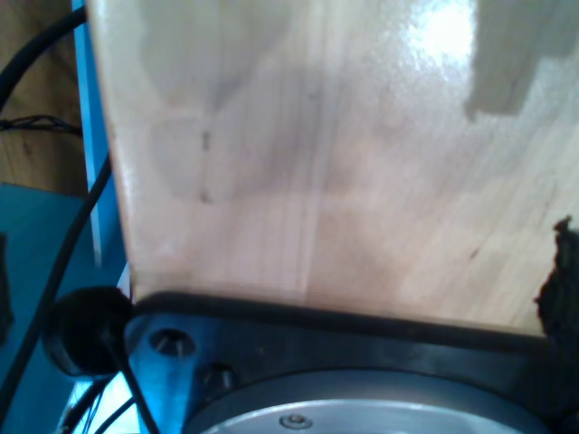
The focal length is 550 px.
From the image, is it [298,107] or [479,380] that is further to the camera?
[479,380]

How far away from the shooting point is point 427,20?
91 mm

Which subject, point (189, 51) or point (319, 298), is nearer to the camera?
point (189, 51)

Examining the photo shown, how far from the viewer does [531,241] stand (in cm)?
12.0

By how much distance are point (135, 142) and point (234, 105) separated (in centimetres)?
2.3

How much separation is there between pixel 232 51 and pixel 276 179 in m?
0.03

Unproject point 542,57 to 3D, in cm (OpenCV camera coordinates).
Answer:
(4.3, -2.7, 9.3)

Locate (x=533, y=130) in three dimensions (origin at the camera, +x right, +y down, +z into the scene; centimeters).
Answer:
(4.5, -1.7, 10.2)

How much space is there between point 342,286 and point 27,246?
130.7cm

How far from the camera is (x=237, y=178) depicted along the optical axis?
114mm

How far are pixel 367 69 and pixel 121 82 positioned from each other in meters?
0.04

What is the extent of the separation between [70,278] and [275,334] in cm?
122.3

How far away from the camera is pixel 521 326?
13.8cm

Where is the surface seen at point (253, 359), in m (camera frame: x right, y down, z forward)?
(-0.009, 0.036, 0.144)

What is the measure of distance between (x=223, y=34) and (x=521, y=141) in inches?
2.29

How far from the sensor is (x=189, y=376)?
0.500 feet

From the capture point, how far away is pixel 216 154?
0.11m

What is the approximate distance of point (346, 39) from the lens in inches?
3.69

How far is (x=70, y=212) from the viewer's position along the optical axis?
1375 millimetres

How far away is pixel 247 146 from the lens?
10.9cm

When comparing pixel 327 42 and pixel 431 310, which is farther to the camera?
pixel 431 310
